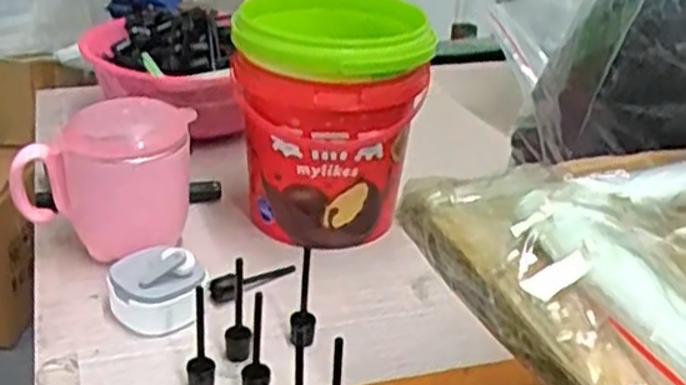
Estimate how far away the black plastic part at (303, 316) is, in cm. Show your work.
Opposite edges: (304, 247), (304, 346)
Physical size ≈ 5.6 cm
Apparent size = 346 - 247 = 99 px
Focal length ≈ 830 px
Depth = focal length · physical size / apparent size = 830 · 5.6 / 99 = 46.9 cm
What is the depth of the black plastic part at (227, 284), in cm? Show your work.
Opposite edges: (209, 295), (294, 265)
Physical size ≈ 5.7 cm
Apparent size = √((294 - 209)² + (295 - 265)²) = 90 px
Depth = focal length · physical size / apparent size = 830 · 5.7 / 90 = 52.6 cm
